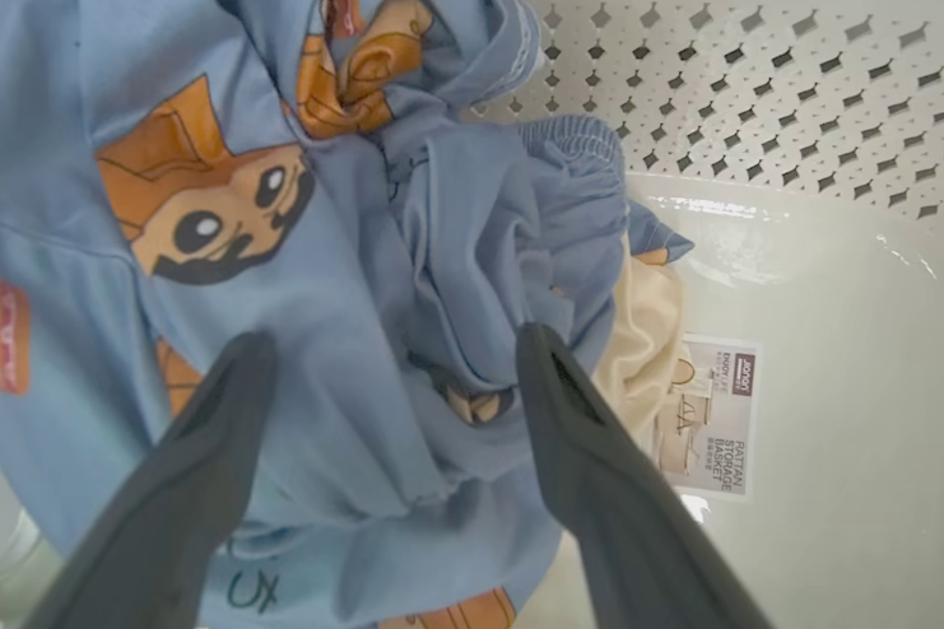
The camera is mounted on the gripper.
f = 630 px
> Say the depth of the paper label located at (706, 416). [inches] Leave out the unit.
8.5
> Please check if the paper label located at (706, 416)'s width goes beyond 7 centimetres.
no
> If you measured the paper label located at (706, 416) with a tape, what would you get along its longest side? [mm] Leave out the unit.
53
